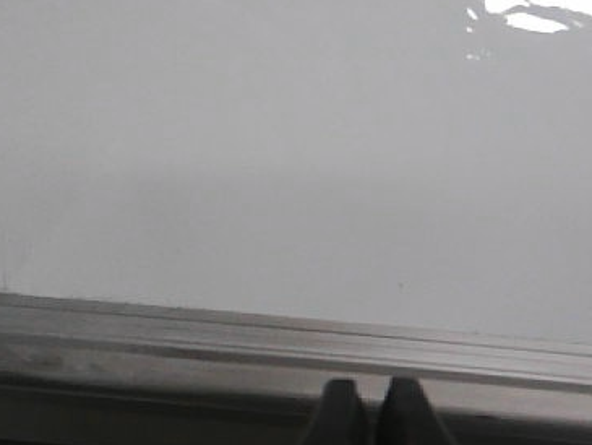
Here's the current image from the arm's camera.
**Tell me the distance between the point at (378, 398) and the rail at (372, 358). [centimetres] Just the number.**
8.1

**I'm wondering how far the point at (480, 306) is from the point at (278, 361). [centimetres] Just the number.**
4.9

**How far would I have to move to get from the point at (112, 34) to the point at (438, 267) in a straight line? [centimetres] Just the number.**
10.1

